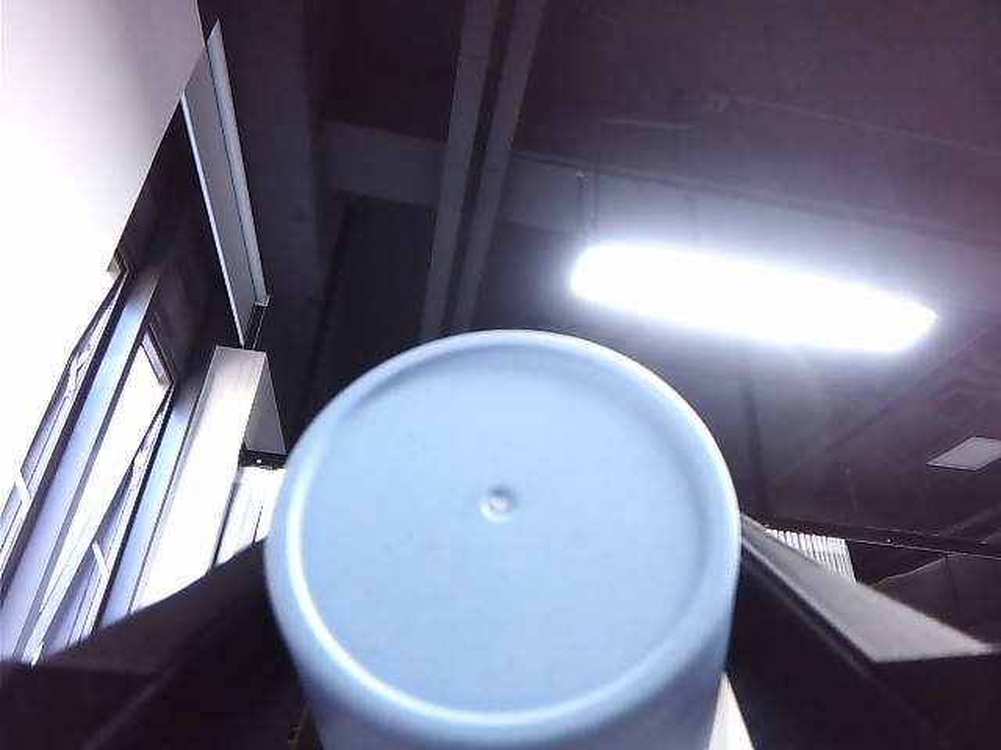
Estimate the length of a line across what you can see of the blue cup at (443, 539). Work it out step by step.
True span ≈ 6.3 cm
Edges: (266, 539), (740, 539)
Span in the image = 740 - 266 = 474 px
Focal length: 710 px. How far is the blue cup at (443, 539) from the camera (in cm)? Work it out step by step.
Depth = focal length * true span / span in the image = 710 * 6.3 / 474 = 9.4 cm
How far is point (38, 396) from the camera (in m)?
1.411
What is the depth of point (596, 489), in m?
0.100
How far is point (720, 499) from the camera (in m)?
0.098
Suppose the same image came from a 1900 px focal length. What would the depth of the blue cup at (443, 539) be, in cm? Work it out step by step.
Depth = focal length * true span / span in the image = 1900 * 6.3 / 474 = 25.3 cm
